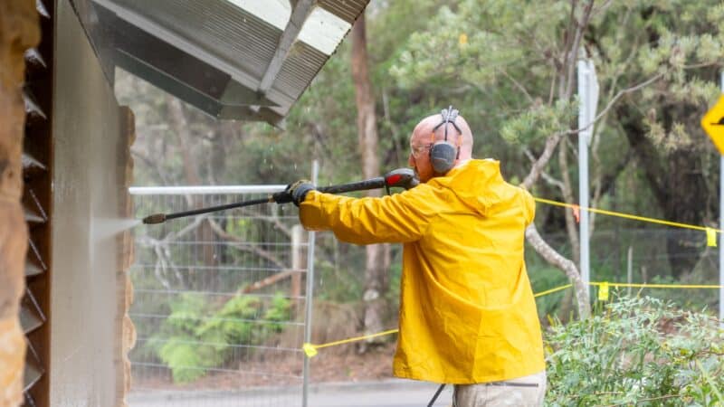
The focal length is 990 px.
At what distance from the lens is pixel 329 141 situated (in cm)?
1784

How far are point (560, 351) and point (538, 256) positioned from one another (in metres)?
11.3

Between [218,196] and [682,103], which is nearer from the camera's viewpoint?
[218,196]

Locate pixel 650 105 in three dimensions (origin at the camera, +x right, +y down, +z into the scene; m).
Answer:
(4.31, -1.47, 14.73)

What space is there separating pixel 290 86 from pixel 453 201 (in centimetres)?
235

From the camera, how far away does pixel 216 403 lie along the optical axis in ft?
27.8

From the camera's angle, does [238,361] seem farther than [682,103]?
No

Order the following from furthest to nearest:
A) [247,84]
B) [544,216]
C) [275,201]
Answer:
[544,216], [247,84], [275,201]

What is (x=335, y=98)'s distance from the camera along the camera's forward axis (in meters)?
17.6

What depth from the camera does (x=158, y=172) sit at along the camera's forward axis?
20641 millimetres

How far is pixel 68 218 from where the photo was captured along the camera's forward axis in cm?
355

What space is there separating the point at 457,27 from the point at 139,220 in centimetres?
633

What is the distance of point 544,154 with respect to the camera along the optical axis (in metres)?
10.1

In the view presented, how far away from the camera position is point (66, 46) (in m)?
3.52

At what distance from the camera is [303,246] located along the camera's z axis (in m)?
8.00

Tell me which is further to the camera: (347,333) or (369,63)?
(369,63)

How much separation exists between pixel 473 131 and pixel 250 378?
9.21 m

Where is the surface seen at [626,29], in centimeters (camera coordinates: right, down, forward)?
(416, -274, 1550)

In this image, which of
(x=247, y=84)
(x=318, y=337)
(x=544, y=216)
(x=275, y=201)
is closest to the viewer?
(x=275, y=201)

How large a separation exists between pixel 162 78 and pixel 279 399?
133 inches

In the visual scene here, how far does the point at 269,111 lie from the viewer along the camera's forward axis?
681 cm

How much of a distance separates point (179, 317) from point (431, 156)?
5.21 metres

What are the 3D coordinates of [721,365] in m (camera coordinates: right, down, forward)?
(1.74, 0.79, 4.78)
